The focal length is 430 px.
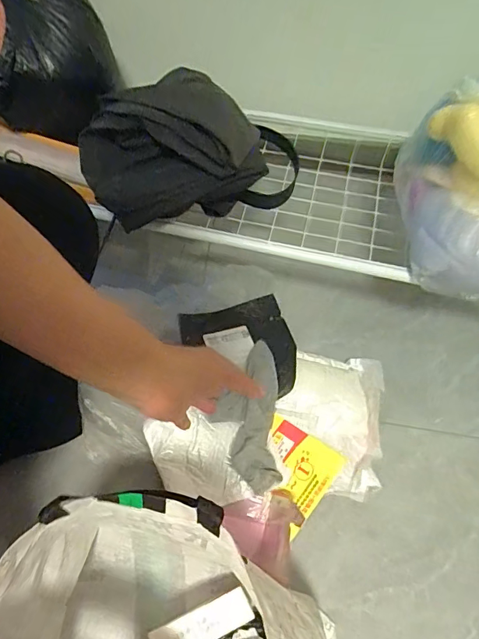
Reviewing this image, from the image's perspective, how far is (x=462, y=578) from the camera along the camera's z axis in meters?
0.603

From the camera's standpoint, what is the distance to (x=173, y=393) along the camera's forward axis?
0.344m

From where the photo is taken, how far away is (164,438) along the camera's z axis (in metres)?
0.601

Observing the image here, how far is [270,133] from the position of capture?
0.766 meters

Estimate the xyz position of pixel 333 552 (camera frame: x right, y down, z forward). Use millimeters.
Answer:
(126, 326, 595)

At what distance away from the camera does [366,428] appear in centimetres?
67.1

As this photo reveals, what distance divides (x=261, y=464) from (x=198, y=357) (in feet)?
1.004

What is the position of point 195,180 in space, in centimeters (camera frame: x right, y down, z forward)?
(-6.6, -18.7, 60.5)

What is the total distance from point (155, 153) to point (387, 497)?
0.586m

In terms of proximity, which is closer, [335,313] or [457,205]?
[457,205]

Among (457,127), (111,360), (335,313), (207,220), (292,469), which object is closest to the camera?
(111,360)

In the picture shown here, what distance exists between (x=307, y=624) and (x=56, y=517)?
0.270m

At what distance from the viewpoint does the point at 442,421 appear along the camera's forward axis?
71.7 centimetres

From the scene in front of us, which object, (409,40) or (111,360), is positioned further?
(409,40)

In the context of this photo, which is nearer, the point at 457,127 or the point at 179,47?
the point at 457,127

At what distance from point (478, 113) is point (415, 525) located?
1.724 feet

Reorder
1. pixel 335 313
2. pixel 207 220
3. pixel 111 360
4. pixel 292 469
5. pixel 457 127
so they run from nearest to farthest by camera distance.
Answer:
pixel 111 360, pixel 457 127, pixel 292 469, pixel 207 220, pixel 335 313

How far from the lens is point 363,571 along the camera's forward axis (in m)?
0.587

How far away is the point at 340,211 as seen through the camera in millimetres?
746

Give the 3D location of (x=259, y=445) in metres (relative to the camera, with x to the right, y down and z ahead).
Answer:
(0.024, 0.184, 0.613)

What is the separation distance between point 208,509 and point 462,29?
681mm

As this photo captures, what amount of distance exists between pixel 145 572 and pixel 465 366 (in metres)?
0.608

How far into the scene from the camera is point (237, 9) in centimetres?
63.3
